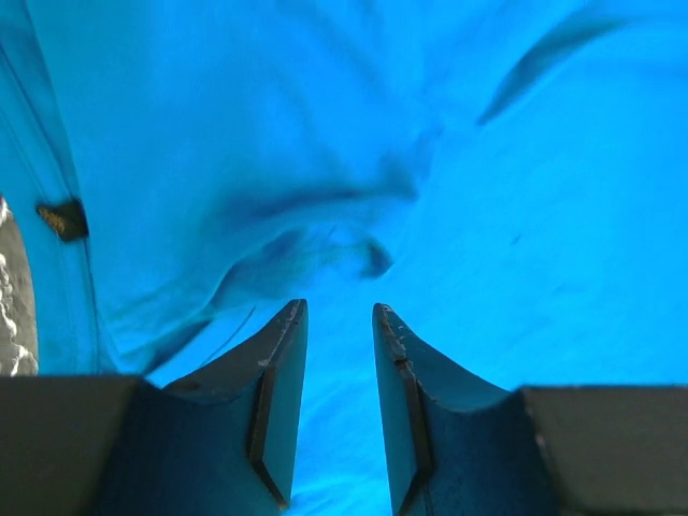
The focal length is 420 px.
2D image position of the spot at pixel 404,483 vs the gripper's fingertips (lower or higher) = Lower
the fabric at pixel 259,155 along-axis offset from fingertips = 8 cm
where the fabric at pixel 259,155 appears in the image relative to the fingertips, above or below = Above
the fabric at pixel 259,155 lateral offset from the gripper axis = Left by 4 cm
